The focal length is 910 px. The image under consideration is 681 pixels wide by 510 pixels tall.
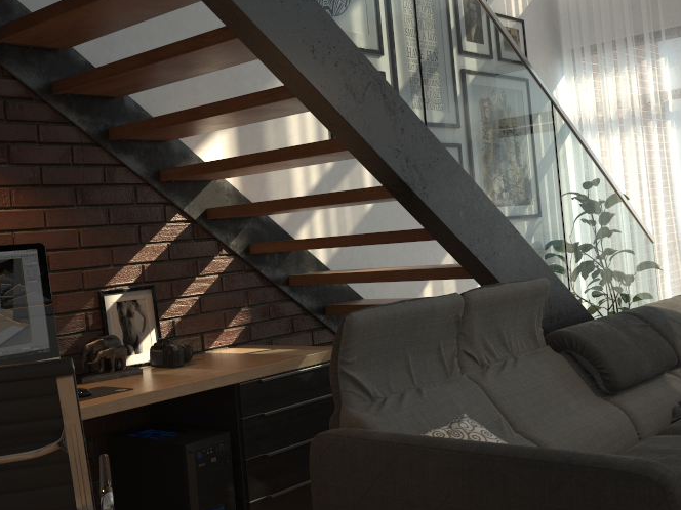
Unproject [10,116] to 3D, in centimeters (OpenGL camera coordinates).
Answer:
(-124, 52, -335)

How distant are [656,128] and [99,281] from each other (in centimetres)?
430

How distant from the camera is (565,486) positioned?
2.16 metres

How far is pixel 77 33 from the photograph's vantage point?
325 centimetres

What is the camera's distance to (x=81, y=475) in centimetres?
212

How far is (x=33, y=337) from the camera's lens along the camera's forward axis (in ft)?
10.5

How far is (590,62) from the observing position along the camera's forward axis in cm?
666

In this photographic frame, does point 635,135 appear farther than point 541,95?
Yes

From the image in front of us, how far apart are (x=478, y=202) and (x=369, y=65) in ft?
2.61

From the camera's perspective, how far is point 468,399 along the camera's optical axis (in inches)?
120

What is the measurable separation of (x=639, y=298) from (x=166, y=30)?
9.10 ft

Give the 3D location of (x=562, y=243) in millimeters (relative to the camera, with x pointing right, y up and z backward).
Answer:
(1011, 56, -4208)

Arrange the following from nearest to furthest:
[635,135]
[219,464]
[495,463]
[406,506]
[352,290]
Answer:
[495,463] → [406,506] → [219,464] → [352,290] → [635,135]

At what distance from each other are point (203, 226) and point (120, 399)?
4.12 feet

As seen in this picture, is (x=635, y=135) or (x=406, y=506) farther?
(x=635, y=135)

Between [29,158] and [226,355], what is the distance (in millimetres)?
1159

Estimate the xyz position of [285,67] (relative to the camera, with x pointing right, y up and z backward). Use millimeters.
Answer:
(-171, 587, -2809)

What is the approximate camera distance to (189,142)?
403cm

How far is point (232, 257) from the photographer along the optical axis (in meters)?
4.20

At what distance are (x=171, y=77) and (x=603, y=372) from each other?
6.56 ft

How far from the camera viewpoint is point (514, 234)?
149 inches

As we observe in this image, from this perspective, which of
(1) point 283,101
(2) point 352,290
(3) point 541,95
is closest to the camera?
(1) point 283,101

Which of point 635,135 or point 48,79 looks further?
point 635,135
